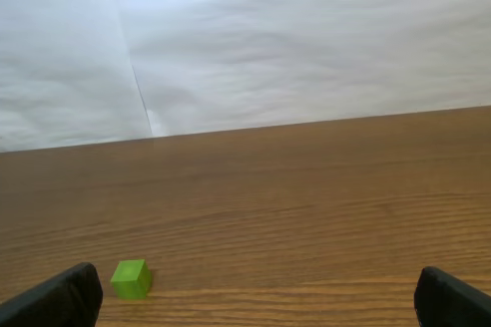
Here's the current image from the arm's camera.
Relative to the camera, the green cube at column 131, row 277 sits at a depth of 31.5 cm.
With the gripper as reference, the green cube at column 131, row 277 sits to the left.
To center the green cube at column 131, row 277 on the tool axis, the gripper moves 12.4 cm to the left and 15.6 cm down.
